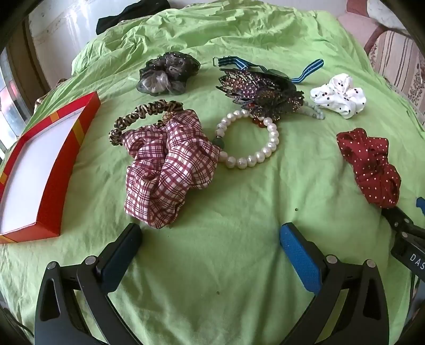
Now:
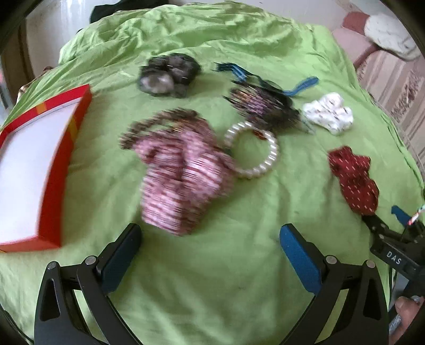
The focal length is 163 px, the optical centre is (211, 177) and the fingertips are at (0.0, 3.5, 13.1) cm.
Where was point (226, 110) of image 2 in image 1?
[222, 101]
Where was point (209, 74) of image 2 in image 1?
[212, 69]
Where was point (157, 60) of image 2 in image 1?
[155, 61]
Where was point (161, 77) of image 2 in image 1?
[158, 76]
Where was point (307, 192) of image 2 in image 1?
[311, 183]
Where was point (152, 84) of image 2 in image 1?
[151, 84]
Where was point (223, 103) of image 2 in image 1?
[220, 94]
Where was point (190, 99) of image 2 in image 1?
[189, 95]
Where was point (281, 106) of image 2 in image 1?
[279, 89]
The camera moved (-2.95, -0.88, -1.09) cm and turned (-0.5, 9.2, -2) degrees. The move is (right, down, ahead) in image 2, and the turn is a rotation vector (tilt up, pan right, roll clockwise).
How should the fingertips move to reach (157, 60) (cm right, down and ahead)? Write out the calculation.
Same point in image 1: (155, 61)
Lens distortion: large, but it has little effect on this depth
With the camera's turn undone = (155, 61) rotated by (0.5, -9.2, 2) degrees = (128, 48)
Shift in x = 128 - 157 = -29 px
Pixels from centre = 128 - 211 = -83 px
Depth = (focal length × move right - pixels from centre × move ahead) / shift = (163 × (-2.95) - (-83) × (-1.09)) / (-29) = (-480.85 - 90.47) / (-29) = -571.32 / (-29) = 19.7 cm
Right of the camera ≈ -8.4 cm
Down from the camera ≈ -18.3 cm
From the fingertips = (right, down, depth) - fingertips = (-8.4, -18.3, 19.7) - (0.0, 3.5, 13.1) = (-8.4, -21.8, 6.6) cm
If I closed now, would that point be between the fingertips? no
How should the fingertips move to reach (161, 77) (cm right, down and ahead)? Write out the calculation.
Same point in image 1: (158, 76)
Lens distortion: large, but it has little effect on this depth
With the camera's turn undone = (158, 76) rotated by (0.5, -9.2, 2) degrees = (131, 65)
Shift in x = 131 - 161 = -30 px
Pixels from centre = 131 - 211 = -80 px
Depth = (focal length × move right - pixels from centre × move ahead) / shift = (163 × (-2.95) - (-80) × (-1.09)) / (-30) = (-480.85 - 87.2) / (-30) = -568.05 / (-30) = 18.9 cm
Right of the camera ≈ -7.0 cm
Down from the camera ≈ -14.0 cm
From the fingertips = (right, down, depth) - fingertips = (-7.0, -14.0, 18.9) - (0.0, 3.5, 13.1) = (-7.0, -17.5, 5.8) cm
If I closed now, would that point be between the fingertips? no
